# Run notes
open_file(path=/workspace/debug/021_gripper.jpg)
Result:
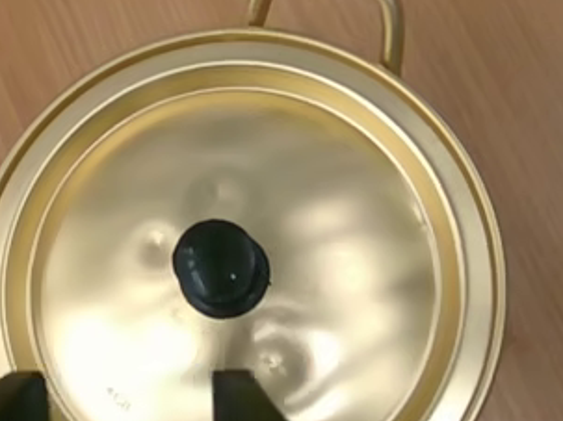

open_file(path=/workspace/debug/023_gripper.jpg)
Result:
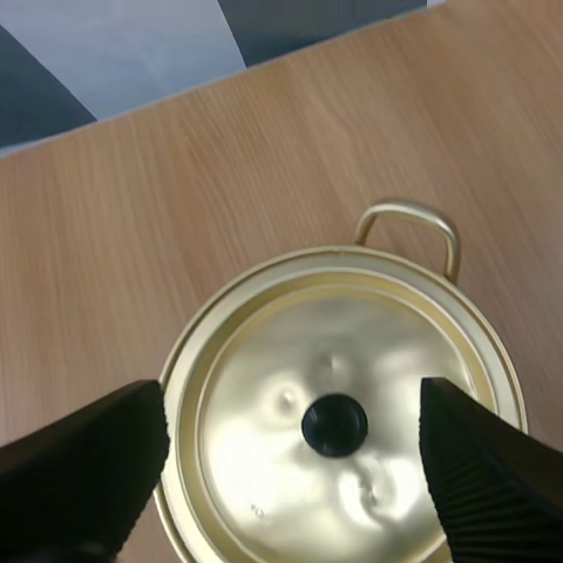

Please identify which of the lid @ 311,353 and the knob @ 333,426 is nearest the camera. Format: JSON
{"answer": "knob"}
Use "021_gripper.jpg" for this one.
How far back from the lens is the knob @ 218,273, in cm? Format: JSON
{"answer_cm": 20.2}
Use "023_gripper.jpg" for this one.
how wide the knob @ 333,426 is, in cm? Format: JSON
{"answer_cm": 2.6}
